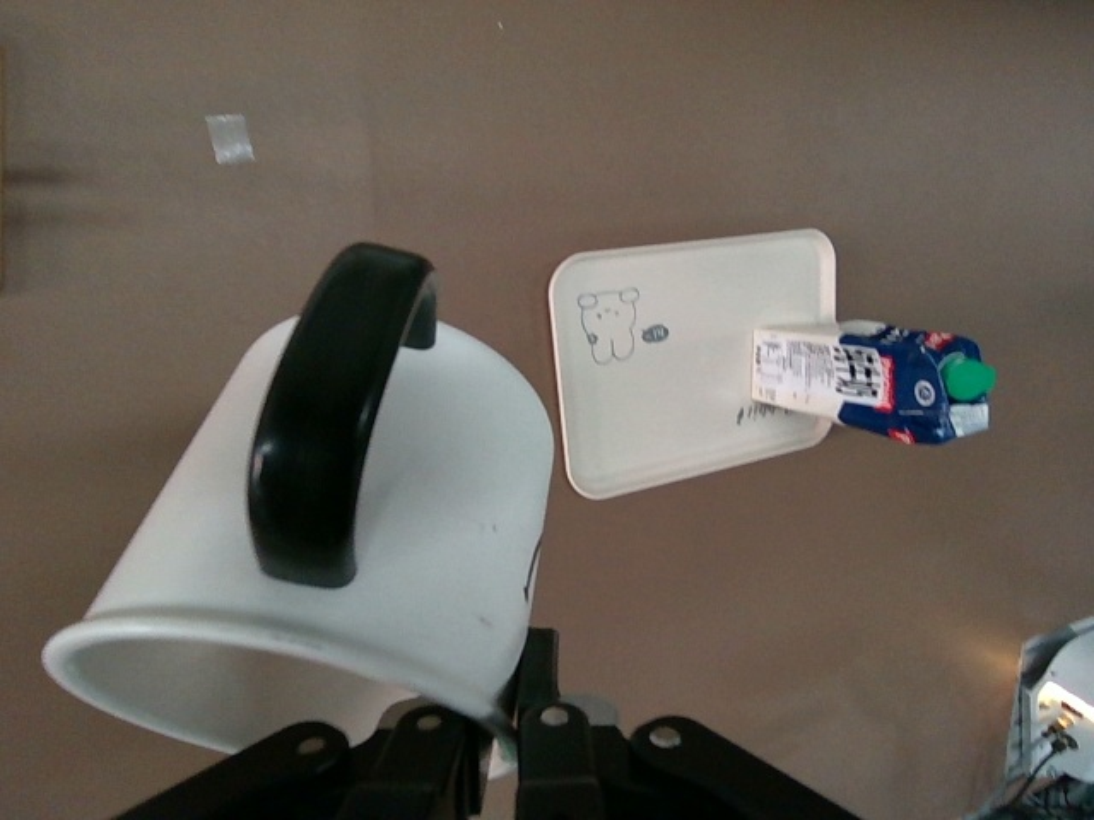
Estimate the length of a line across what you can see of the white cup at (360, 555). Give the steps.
Physical size ~ 11.7 cm
Edges: (226, 751), (497, 356)
Apparent size = sqrt((497 - 226)**2 + (751 - 356)**2) = 479 px
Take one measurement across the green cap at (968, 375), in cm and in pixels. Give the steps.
Physical size ~ 3.1 cm
Edges: (968, 357), (968, 400)
Apparent size = 400 - 357 = 43 px
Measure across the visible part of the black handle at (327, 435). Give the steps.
Physical size ~ 5.8 cm
Edges: (279, 578), (390, 250)
Apparent size = sqrt((390 - 279)**2 + (578 - 250)**2) = 346 px
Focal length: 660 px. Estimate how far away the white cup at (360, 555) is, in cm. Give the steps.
Distance = focal length * physical size / apparent size = 660 * 11.7 / 479 = 16.1 cm
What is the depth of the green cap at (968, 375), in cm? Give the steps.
Distance = focal length * physical size / apparent size = 660 * 3.1 / 43 = 47.6 cm
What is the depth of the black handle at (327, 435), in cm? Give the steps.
Distance = focal length * physical size / apparent size = 660 * 5.8 / 346 = 11.1 cm
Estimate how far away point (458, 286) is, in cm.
52.9
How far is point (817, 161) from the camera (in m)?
0.633
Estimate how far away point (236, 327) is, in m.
0.475
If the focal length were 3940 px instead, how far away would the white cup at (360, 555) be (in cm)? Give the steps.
Distance = focal length * physical size / apparent size = 3940 * 11.7 / 479 = 96.2 cm
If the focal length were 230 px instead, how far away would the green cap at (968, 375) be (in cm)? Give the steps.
Distance = focal length * physical size / apparent size = 230 * 3.1 / 43 = 16.6 cm
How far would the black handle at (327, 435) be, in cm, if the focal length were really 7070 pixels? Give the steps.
Distance = focal length * physical size / apparent size = 7070 * 5.8 / 346 = 118.5 cm
